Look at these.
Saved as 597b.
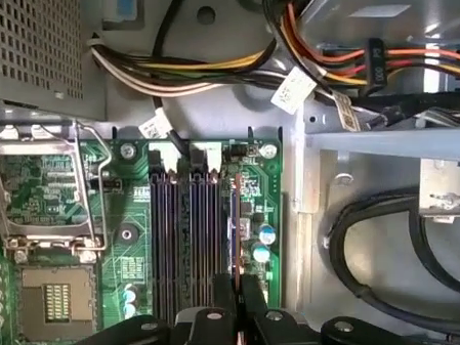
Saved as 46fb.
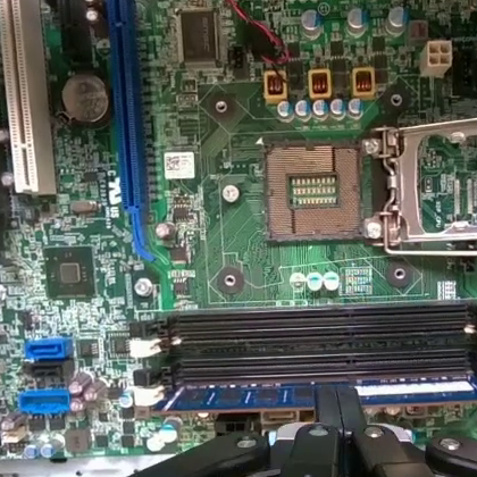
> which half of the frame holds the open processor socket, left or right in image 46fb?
right
